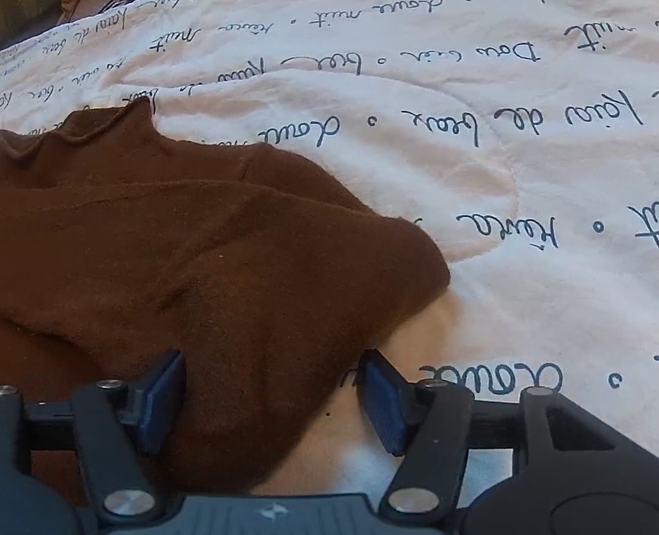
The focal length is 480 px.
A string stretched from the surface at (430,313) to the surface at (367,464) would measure 0.054 m.
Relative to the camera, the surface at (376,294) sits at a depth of 0.148 m.
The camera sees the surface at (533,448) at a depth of 0.072 m.
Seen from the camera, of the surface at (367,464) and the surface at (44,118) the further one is the surface at (44,118).
